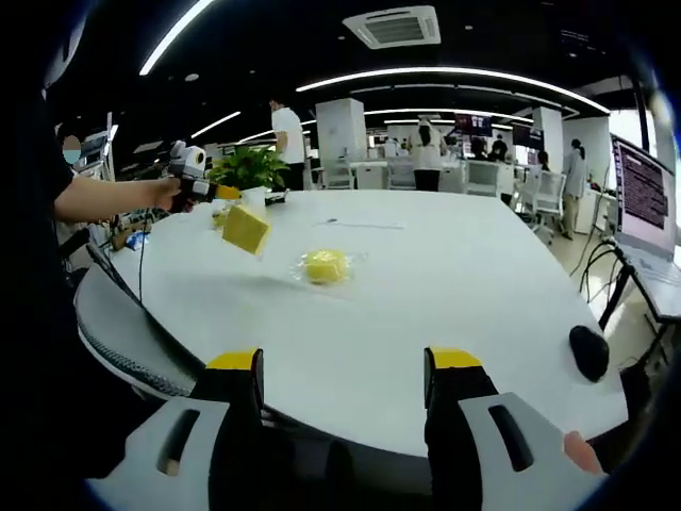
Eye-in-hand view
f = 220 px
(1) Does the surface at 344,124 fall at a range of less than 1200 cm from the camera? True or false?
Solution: True.
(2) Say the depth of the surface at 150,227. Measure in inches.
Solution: 43.7 in.
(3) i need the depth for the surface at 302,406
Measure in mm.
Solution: 197 mm.
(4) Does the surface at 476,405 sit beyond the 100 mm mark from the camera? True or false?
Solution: False.
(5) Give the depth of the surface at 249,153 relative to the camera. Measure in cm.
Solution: 84.7 cm.
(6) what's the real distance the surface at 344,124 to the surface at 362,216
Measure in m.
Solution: 5.347 m.
